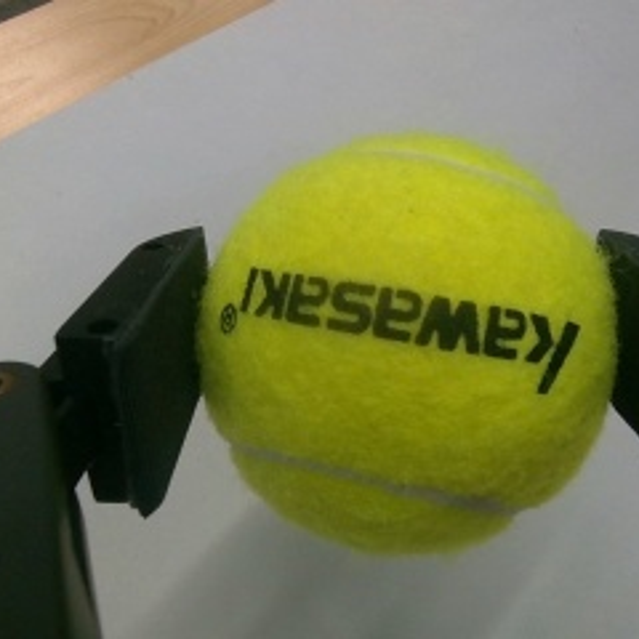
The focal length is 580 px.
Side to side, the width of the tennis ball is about 6.7 centimetres.
